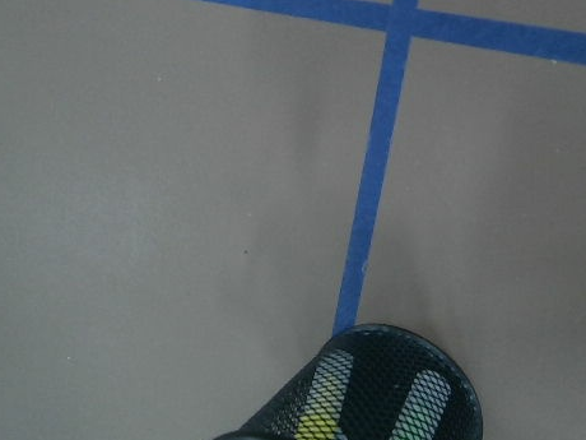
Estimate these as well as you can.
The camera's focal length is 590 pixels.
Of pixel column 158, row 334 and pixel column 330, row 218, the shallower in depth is pixel column 330, row 218.
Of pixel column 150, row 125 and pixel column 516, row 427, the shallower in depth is pixel column 516, row 427.
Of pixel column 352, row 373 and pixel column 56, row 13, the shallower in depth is pixel column 352, row 373.
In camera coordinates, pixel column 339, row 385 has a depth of 0.221 m.
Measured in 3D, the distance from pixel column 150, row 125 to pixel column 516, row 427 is 0.218 m.
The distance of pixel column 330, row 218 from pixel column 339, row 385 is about 0.073 m.
